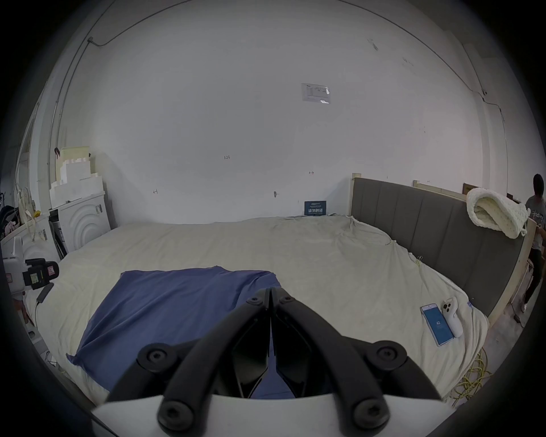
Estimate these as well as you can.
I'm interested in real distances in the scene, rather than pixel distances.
Next, the distance between pixel 387,251 and pixel 242,157. No need to be exact.
1044 millimetres
I'm wondering how far pixel 237,175 is from pixel 324,302. No need to be exact.
984 millimetres
is pixel 324,302 nearer to camera compared to pixel 242,157
(yes/no)
yes
Please compute the straight-line distance between pixel 353,127 and pixel 135,162. No need to be exact.
1825 millimetres
For pixel 387,251 and pixel 135,162, whose distance to the camera is larger?
pixel 135,162
